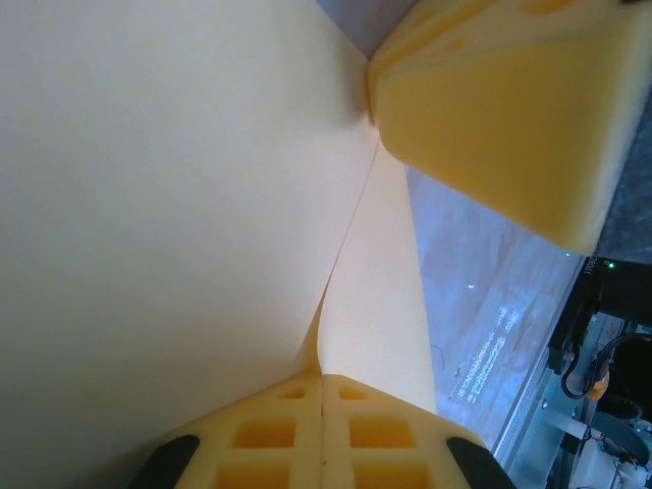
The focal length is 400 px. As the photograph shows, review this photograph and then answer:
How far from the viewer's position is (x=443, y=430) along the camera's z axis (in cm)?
6.5

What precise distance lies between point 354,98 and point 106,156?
0.155 ft

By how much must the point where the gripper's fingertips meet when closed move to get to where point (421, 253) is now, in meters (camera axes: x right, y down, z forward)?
(0.029, -0.033, 0.023)

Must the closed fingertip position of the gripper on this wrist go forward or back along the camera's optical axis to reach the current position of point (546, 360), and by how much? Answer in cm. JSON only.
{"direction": "forward", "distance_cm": 25.5}

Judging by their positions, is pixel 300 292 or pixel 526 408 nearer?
pixel 300 292

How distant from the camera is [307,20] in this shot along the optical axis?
64 millimetres

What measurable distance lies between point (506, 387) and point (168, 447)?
25.1 cm

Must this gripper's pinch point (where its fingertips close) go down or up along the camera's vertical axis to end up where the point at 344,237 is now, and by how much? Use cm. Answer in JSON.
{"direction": "up", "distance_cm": 3.6}

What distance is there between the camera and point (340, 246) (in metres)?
0.087

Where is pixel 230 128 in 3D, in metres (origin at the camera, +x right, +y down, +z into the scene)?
(-0.013, -0.018, 0.060)

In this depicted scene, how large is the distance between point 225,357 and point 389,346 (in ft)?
0.197

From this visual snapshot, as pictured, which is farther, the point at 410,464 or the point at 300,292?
the point at 300,292

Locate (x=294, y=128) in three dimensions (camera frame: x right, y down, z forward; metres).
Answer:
(-0.004, -0.020, 0.069)

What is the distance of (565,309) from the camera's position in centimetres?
34.1

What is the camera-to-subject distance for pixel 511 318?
0.713 ft

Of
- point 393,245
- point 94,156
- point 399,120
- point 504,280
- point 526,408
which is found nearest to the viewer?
point 94,156

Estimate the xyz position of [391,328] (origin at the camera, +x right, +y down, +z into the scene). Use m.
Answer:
(0.021, 0.023, 0.116)

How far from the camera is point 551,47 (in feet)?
0.133

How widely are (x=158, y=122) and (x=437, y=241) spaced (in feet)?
0.302

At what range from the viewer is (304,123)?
0.230ft

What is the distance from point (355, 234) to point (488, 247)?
9.0 centimetres

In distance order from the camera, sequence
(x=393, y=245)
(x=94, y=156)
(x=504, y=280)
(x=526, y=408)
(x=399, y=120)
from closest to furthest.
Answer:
(x=94, y=156), (x=399, y=120), (x=393, y=245), (x=504, y=280), (x=526, y=408)

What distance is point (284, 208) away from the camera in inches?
2.85

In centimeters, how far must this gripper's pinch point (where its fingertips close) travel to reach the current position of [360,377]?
1.8

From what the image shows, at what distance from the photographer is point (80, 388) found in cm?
5.4
